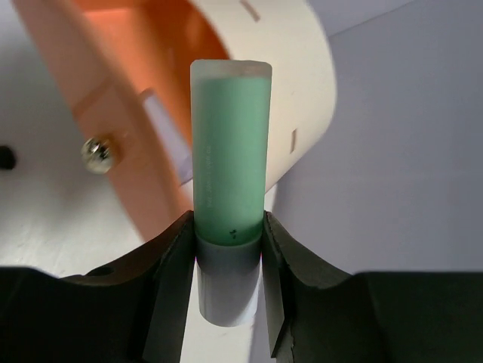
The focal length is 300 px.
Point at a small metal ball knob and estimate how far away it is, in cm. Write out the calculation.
Position in the image: (98, 158)
Endpoints: (90, 139), (104, 173)
Size in pixels = √((104 − 90)² + (173 − 139)²) = 37 px
True size ≈ 2.1 cm
Distance from the camera = focal length × true size ÷ size in pixels = 300 × 2.1 ÷ 37 = 17.0 cm
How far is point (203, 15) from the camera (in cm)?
20.4
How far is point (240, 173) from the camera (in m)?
0.115
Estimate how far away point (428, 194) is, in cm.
45.5
